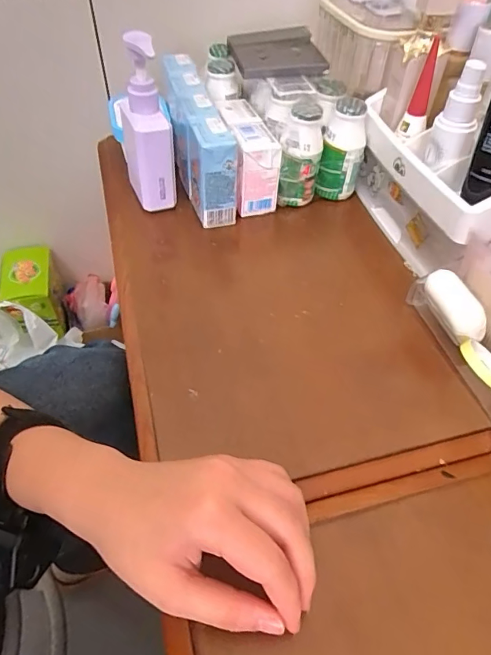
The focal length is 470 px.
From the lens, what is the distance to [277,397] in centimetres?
33.3

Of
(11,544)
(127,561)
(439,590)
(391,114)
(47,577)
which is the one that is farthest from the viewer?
(47,577)

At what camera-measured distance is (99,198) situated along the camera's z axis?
2.661 feet

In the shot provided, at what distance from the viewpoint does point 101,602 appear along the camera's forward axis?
65.6 centimetres

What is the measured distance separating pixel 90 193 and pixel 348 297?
578 mm

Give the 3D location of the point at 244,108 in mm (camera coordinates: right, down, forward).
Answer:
(-1, -224, 477)

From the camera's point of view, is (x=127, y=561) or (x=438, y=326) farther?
(x=438, y=326)

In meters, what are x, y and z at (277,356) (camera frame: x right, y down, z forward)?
(0.025, 0.022, 0.357)

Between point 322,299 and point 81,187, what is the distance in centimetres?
58.0

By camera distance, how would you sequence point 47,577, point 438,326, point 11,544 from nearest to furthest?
point 11,544 < point 438,326 < point 47,577

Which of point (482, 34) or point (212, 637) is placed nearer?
point (212, 637)

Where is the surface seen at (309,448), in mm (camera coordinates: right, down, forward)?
(42, 79, 306)

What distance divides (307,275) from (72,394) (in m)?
0.225

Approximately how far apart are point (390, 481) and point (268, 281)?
195 millimetres

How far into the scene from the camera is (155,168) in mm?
435

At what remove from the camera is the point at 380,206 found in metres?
0.476

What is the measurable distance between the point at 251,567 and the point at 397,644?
0.305 feet

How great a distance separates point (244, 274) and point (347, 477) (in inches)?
7.81

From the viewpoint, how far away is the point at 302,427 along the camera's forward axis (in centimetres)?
31.7

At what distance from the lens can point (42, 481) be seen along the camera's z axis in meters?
0.265

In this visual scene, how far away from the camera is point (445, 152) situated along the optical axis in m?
0.385

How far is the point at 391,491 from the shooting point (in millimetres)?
295
